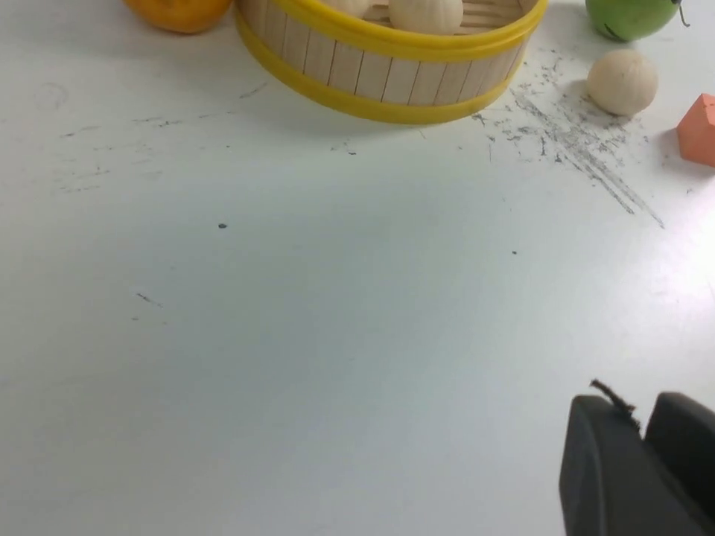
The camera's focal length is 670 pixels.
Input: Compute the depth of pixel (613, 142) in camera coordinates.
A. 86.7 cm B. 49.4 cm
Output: B
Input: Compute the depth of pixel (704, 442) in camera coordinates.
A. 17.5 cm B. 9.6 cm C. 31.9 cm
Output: B
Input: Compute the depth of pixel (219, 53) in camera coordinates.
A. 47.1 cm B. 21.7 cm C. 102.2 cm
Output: A
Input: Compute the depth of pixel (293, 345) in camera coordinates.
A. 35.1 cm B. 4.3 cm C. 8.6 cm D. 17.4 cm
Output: A
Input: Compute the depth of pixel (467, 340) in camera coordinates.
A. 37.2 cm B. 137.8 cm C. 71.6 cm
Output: A
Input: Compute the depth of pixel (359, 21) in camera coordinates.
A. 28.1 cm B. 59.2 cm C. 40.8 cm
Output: C
